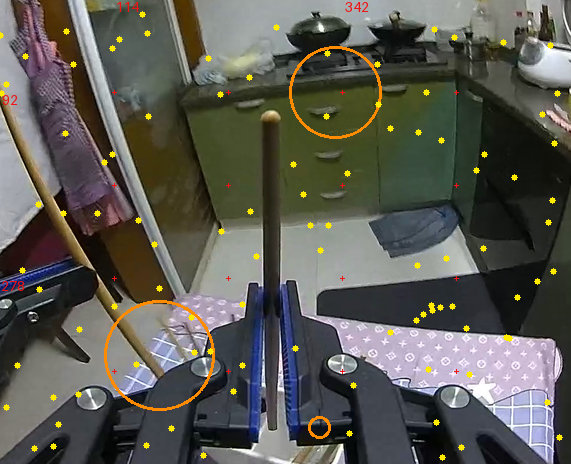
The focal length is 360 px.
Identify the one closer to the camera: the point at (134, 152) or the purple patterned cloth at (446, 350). The purple patterned cloth at (446, 350).
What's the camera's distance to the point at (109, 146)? 1.13 meters.
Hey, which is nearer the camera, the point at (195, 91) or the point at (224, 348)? The point at (224, 348).
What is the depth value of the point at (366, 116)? 1.56 meters.
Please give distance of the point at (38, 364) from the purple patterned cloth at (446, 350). 1.73 meters.
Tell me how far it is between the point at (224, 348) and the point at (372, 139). 1.66 meters.
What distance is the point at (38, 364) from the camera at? 1.36 meters.
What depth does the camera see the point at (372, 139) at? 1.63 meters.
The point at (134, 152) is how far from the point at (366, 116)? 1.01 meters.
